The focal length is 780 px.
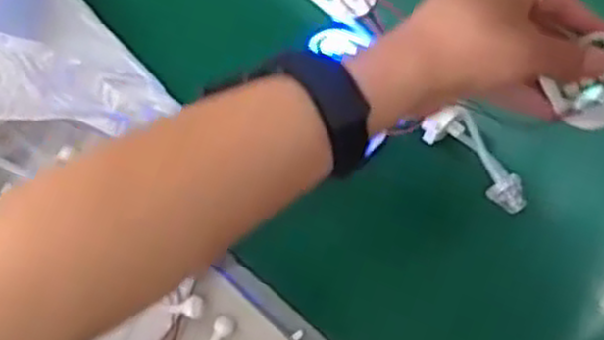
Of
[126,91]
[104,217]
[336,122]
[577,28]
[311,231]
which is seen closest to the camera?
[104,217]

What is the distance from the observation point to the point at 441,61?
0.382m

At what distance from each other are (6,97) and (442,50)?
21.6 centimetres

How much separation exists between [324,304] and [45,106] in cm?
33.3

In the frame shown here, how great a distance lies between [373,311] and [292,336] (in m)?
0.192

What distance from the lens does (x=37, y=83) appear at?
1.389 feet

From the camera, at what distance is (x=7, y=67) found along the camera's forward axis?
0.416m

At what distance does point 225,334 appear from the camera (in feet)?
1.650

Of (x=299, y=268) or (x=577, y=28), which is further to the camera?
(x=299, y=268)

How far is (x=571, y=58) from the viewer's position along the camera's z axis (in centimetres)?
44.1

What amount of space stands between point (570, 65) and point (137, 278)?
273 millimetres

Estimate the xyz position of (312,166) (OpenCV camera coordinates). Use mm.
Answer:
(5, -2, 372)

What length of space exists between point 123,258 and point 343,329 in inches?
14.97

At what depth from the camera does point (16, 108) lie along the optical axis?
394mm

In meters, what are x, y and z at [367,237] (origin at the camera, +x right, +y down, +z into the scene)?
(0.057, 0.059, 0.671)

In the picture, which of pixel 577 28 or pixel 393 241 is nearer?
pixel 577 28

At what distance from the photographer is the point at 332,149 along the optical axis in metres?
0.373

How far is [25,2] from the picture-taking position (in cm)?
51.7

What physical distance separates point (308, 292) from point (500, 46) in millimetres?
326

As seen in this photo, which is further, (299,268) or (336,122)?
(299,268)

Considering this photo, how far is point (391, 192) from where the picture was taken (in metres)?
0.668

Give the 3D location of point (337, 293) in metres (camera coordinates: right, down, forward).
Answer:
(0.031, 0.107, 0.670)

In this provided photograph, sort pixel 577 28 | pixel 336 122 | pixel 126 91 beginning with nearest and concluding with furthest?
pixel 336 122 < pixel 577 28 < pixel 126 91
